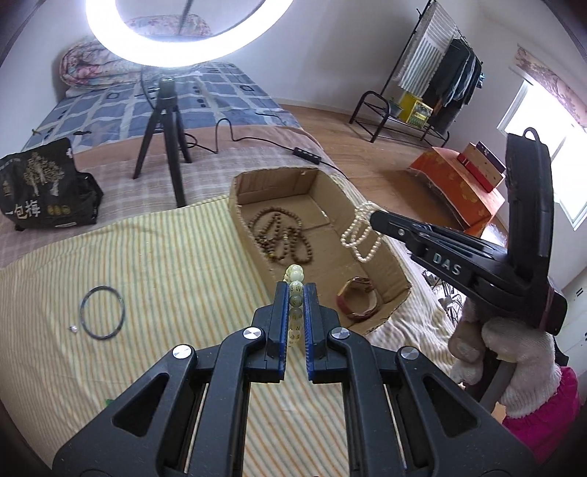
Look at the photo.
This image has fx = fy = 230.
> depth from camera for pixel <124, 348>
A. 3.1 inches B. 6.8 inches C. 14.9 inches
B. 6.8 inches
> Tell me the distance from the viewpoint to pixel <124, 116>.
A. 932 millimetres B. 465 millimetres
B. 465 millimetres
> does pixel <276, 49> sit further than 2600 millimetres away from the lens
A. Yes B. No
B. No
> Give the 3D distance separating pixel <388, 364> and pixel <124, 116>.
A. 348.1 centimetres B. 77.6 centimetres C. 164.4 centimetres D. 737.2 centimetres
B. 77.6 centimetres
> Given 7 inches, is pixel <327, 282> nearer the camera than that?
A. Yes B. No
B. No
